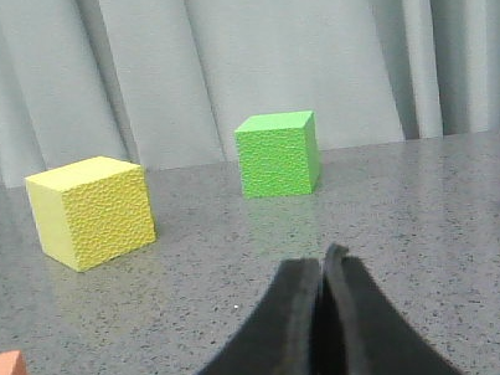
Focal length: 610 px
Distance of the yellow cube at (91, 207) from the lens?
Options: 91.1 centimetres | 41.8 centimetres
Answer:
41.8 centimetres
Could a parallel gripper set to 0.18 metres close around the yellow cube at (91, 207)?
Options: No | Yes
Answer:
Yes
